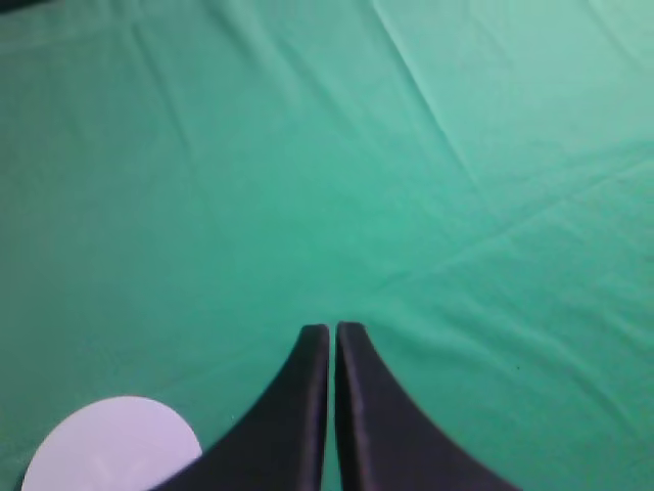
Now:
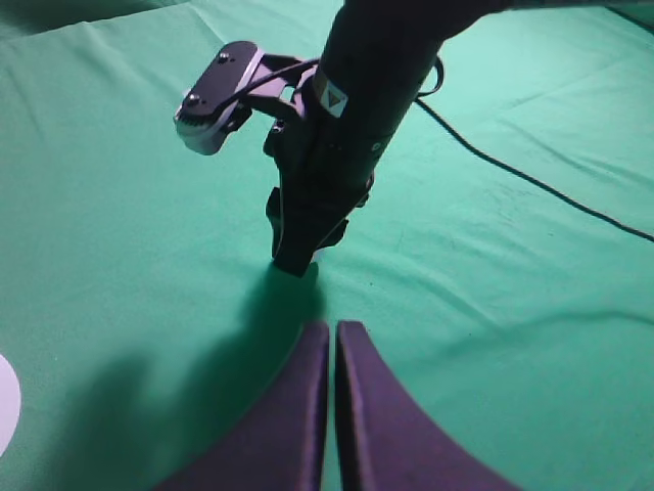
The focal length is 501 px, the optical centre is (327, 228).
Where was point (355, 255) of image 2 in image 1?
[503, 331]
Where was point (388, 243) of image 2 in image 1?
[538, 319]
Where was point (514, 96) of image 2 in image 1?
out of view
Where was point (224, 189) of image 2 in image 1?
[373, 232]
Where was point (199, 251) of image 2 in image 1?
[351, 309]
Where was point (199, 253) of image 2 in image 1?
[351, 312]
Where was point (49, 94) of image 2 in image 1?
[185, 80]
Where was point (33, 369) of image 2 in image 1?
[209, 430]
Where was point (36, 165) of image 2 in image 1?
[183, 182]
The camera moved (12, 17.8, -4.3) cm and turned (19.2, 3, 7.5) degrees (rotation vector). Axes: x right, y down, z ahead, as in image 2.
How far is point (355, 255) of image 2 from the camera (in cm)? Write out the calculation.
Same point in image 1: (503, 331)
Lens distortion: small
With the camera's turn undone = (503, 331) rotated by (-19.2, -3, -7.5) degrees = (519, 496)
Shift in y = 496 - 255 = 241 px
Pixels from centre = 496 - 228 = 268 px
Depth = (focal length * move down - pixels from centre * move ahead) / shift = (501 * 17.8 - 268 * (-4.3)) / 241 = (8917.8 - (-1152.4)) / 241 = 10070.2 / 241 = 41.8 cm
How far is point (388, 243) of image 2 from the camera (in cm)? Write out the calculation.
Same point in image 1: (538, 319)
Lens distortion: small
With the camera's turn undone = (538, 319) rotated by (-19.2, -3, -7.5) degrees = (553, 475)
Shift in y = 475 - 243 = 232 px
Pixels from centre = 475 - 228 = 247 px
Depth = (focal length * move down - pixels from centre * move ahead) / shift = (501 * 17.8 - 247 * (-4.3)) / 232 = (8917.8 - (-1062.1)) / 232 = 9979.9 / 232 = 43.0 cm
